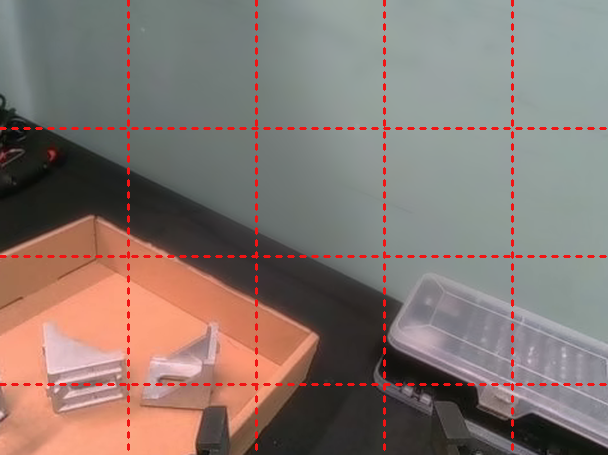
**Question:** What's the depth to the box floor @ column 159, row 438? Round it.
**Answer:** About 27 cm

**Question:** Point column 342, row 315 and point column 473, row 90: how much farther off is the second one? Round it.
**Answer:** About 19 cm

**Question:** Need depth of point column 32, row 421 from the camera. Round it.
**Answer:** About 27 cm

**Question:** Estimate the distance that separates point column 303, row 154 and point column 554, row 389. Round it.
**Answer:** About 51 cm

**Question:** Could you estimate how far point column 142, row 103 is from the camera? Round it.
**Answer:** About 88 cm

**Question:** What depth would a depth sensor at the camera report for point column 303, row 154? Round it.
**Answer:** About 74 cm

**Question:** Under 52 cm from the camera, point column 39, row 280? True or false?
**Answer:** True

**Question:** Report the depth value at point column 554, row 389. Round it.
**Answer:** About 30 cm

